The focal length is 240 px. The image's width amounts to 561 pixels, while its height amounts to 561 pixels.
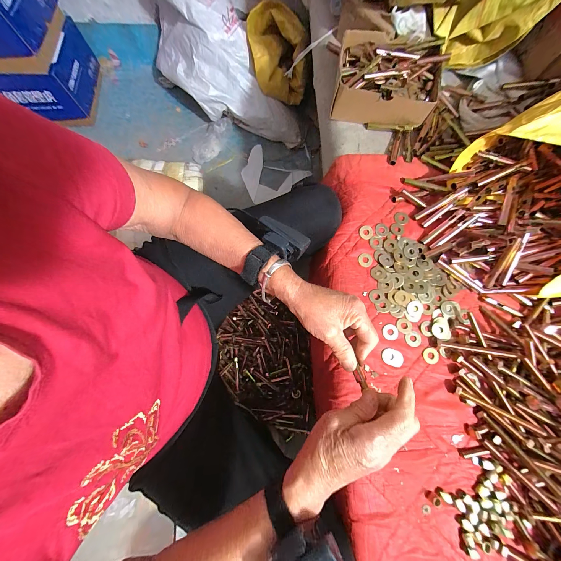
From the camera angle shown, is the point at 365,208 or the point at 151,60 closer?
the point at 365,208

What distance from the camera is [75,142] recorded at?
0.637 ft

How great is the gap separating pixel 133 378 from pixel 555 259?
594 millimetres

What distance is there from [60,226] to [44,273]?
0.037 m

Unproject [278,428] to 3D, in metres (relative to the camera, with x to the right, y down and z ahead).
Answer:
(-0.007, 0.439, 0.710)

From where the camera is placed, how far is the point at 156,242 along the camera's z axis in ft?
1.437

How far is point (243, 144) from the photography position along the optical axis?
0.970 metres

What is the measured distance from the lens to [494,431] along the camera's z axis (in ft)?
1.123

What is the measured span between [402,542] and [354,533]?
6.1cm

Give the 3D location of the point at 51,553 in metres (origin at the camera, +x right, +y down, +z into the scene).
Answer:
(-0.161, 0.192, 0.168)

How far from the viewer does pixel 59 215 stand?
17.4 centimetres

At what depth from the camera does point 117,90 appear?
1.043 m

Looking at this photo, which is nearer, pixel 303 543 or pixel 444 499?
pixel 303 543

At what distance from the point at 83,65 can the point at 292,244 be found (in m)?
1.249

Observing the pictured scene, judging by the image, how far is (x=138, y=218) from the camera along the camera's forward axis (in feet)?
0.836

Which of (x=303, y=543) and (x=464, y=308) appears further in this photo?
(x=464, y=308)

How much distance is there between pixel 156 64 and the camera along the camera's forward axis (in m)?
0.980

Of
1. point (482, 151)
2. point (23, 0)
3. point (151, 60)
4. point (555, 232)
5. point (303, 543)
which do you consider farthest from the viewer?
point (151, 60)

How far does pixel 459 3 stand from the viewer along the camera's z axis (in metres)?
0.461

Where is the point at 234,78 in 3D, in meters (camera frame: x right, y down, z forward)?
(-0.155, -0.689, 0.813)

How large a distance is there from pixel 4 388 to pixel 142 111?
125.8 centimetres

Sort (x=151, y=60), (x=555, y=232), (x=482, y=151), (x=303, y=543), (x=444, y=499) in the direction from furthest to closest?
(x=151, y=60), (x=482, y=151), (x=555, y=232), (x=444, y=499), (x=303, y=543)

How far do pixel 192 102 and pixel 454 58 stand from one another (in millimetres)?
930
